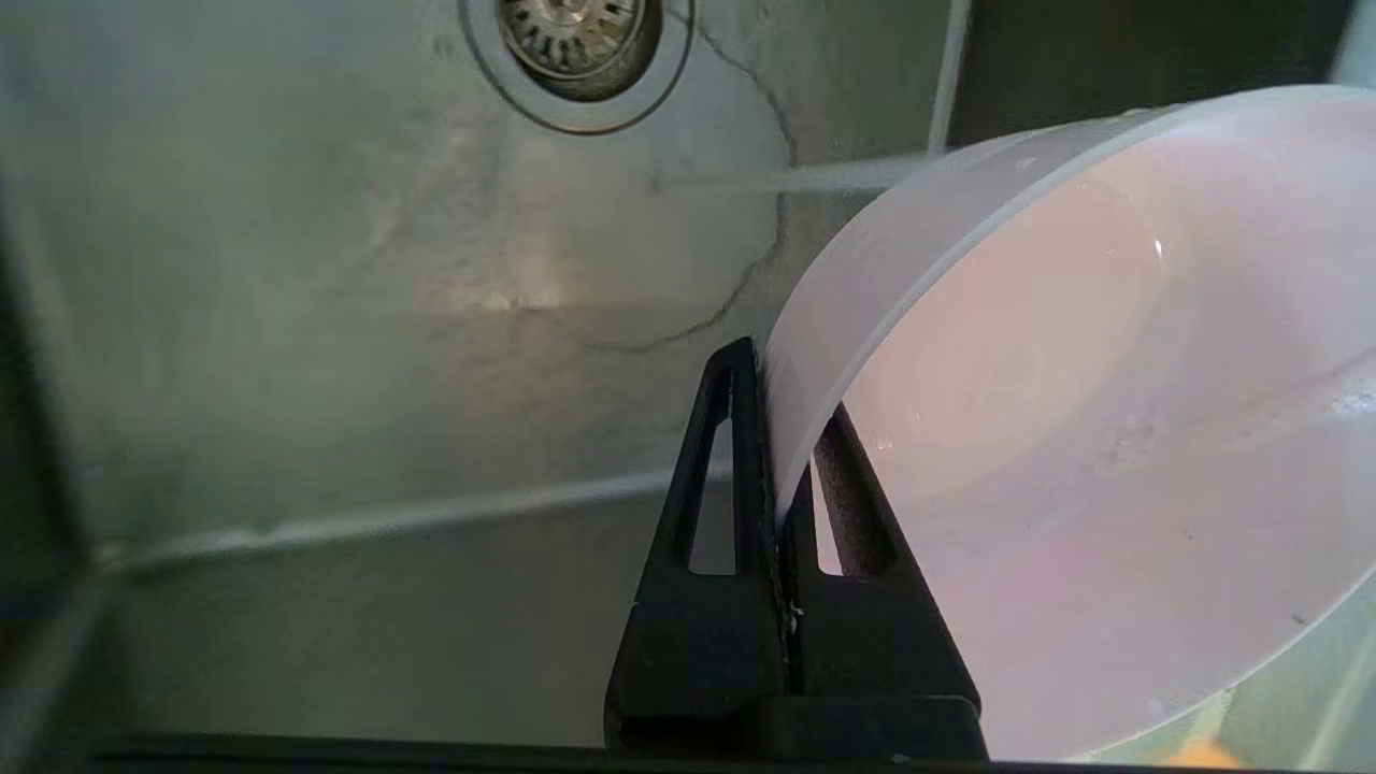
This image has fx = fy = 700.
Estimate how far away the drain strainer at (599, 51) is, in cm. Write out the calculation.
True span ≈ 7.4 cm
Opposite edges: (510, 51), (654, 51)
Apparent span = 654 − 510 = 144 px
Depth = focal length × true span / apparent span = 700 × 7.4 / 144 = 36.0 cm
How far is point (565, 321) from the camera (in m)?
0.401
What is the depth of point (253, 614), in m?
0.326
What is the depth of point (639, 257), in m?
0.409
